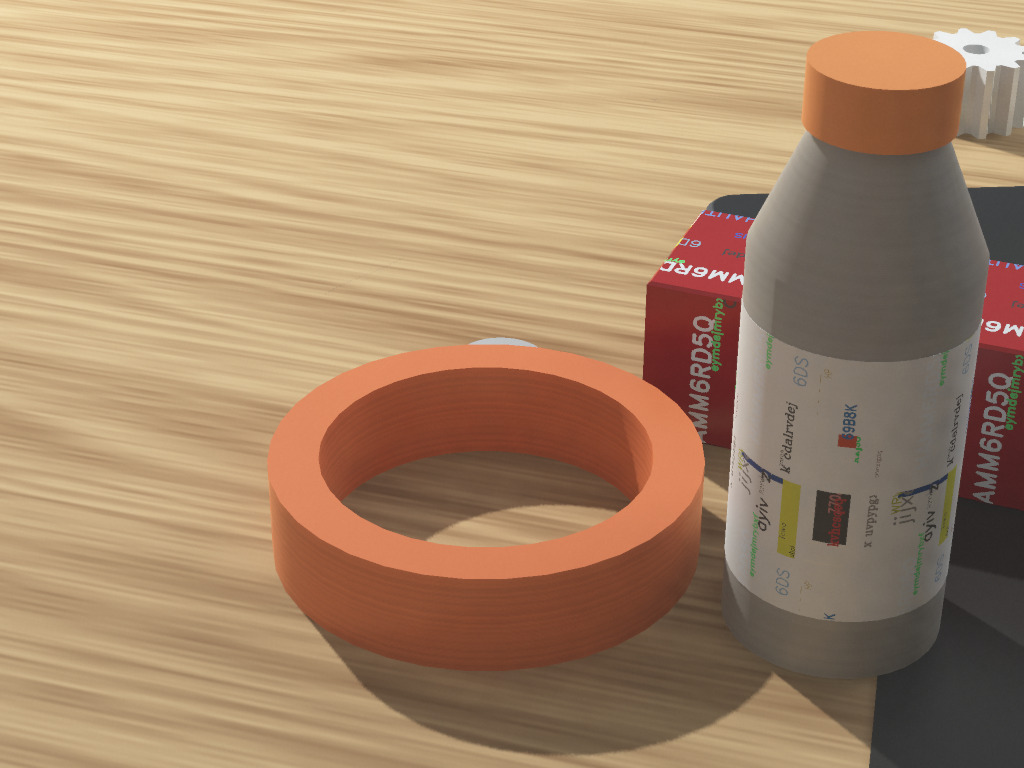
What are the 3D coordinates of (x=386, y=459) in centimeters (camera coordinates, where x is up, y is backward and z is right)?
(-1.8, -51.0, -3.1)

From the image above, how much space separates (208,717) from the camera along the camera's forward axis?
43.1 cm

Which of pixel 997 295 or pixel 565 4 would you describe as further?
pixel 565 4

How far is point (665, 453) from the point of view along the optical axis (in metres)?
0.474

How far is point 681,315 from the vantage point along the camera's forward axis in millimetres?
505

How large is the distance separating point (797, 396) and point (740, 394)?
0.020 m

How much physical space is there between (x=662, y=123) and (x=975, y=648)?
0.945 feet

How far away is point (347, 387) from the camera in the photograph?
49.9 cm

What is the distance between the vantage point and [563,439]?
0.512 m

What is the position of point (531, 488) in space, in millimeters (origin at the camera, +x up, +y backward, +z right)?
(-25, -505, 5)

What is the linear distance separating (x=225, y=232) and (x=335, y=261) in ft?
0.127

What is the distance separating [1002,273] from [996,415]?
0.042m

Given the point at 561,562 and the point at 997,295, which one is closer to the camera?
the point at 561,562

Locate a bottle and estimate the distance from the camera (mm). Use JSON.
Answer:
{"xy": [855, 367], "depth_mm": 403}

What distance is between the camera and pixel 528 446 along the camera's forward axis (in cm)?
51.7

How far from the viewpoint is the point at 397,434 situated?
509 millimetres

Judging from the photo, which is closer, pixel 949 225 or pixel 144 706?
pixel 949 225

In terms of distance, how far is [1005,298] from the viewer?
0.498 metres
